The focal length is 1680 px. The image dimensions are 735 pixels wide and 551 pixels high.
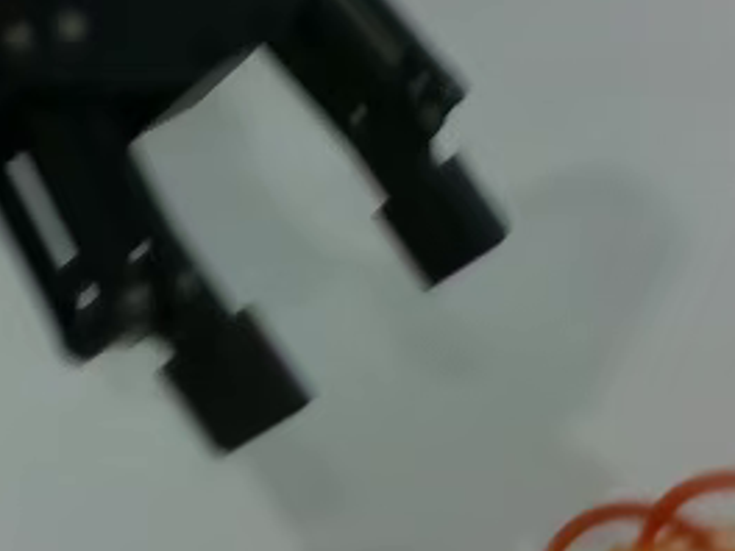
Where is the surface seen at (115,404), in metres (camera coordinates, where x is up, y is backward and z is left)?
(-0.036, -0.459, 0.069)

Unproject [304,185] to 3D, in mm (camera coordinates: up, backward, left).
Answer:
(28, -530, 20)

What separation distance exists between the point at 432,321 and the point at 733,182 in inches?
4.27

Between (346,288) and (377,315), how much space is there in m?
0.015

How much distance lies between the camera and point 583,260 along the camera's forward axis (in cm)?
49.7

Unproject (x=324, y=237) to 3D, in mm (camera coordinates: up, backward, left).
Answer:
(11, -510, 13)

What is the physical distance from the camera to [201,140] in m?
0.550

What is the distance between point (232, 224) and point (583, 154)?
112 millimetres

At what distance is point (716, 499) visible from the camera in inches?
16.71

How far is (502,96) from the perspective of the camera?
56.1cm

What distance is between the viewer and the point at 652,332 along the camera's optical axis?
47.4 centimetres

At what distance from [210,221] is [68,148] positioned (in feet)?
0.774

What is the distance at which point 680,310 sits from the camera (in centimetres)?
48.0

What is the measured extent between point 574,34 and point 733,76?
56 mm

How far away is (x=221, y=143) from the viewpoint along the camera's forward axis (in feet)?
1.800

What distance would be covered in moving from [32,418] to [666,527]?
0.191 meters

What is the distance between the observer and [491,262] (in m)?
0.498

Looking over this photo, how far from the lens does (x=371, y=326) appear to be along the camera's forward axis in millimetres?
479
